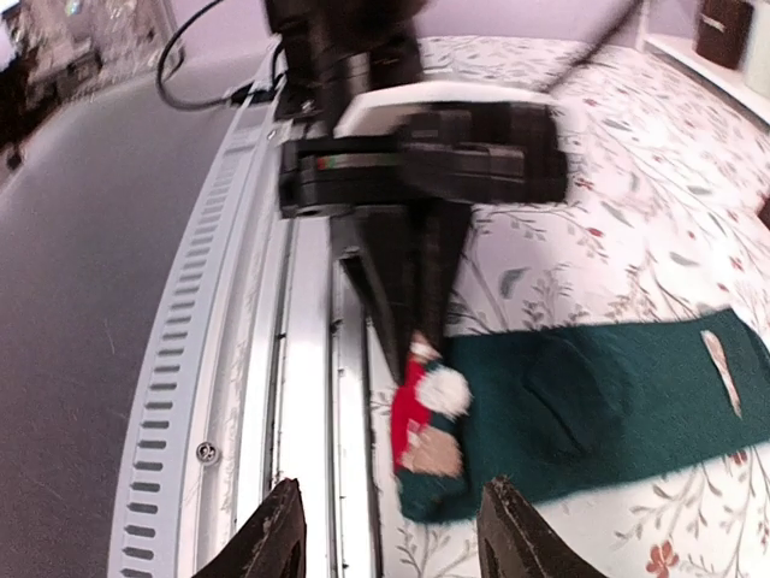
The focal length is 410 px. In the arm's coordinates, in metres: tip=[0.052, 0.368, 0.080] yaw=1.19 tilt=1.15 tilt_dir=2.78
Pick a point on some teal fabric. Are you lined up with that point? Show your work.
Teal fabric: at (592, 406)
Going straight down, the gripper lands at: (400, 528)
Gap right in the image ≈ 0.090 m
Gap up in the image ≈ 0.045 m
Image right, in the arm's axes = (cos(yaw), sin(yaw)) = (cos(1.19), sin(1.19)) = (0.372, 0.928)
Image up, in the arm's axes = (-sin(yaw), cos(yaw)) = (-0.928, 0.372)
Move = gap right × image right + gap up × image up = 0.090 × (0.372, 0.928) + 0.045 × (-0.928, 0.372) = (-0.008, 0.100) m
Goal = tip + move = (0.052, 0.368) + (-0.008, 0.100) = (0.044, 0.468) m
Distance to move = √((-0.008)² + 0.100²) = 0.100 m
Lined up (within 0.02 m)? 0.100 ≥ 0.02, so no
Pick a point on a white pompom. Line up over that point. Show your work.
White pompom: at (442, 388)
Going straight down, the gripper lands at: (400, 528)
Gap right in the image ≈ 0.018 m
Gap up in the image ≈ 0.048 m
Image right, in the arm's axes = (cos(yaw), sin(yaw)) = (cos(1.19), sin(1.19)) = (0.372, 0.928)
Image up, in the arm's axes = (-sin(yaw), cos(yaw)) = (-0.928, 0.372)
Move = gap right × image right + gap up × image up = 0.018 × (0.372, 0.928) + 0.048 × (-0.928, 0.372) = (-0.038, 0.035) m
Goal = tip + move = (0.052, 0.368) + (-0.038, 0.035) = (0.014, 0.403) m
Distance to move = √((-0.038)² + 0.035²) = 0.052 m
Lined up already (within 0.02 m)? 0.052 ≥ 0.02, so no
